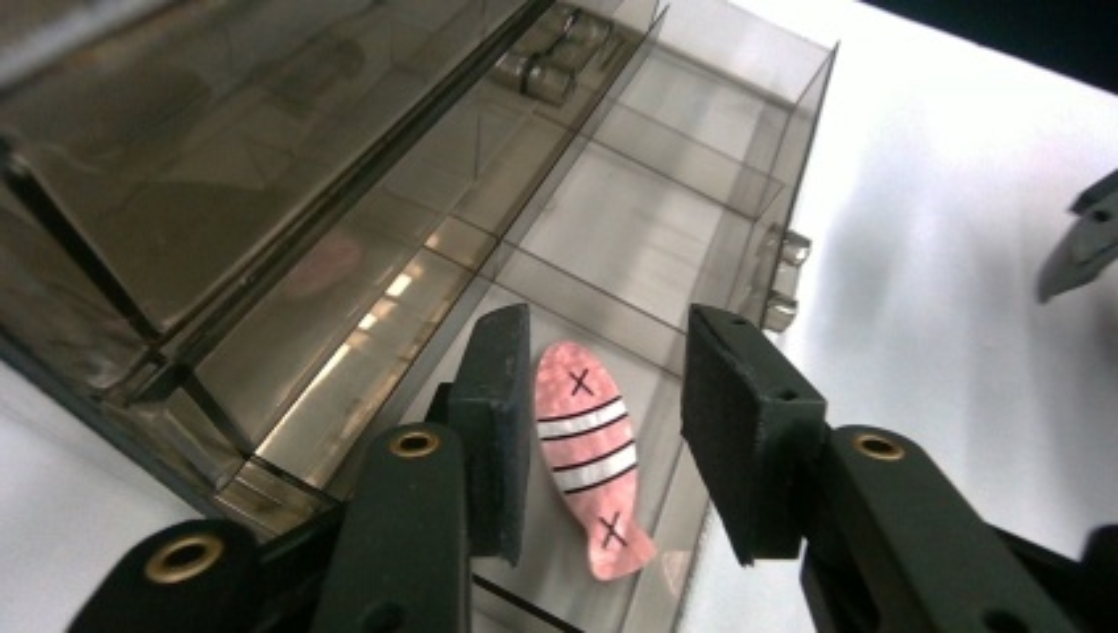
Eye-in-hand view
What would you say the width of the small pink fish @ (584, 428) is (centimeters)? 2.0 centimeters or so.
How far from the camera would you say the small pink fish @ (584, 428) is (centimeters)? About 13.0 centimeters from the camera.
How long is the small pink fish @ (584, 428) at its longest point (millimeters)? Approximately 55 millimeters.
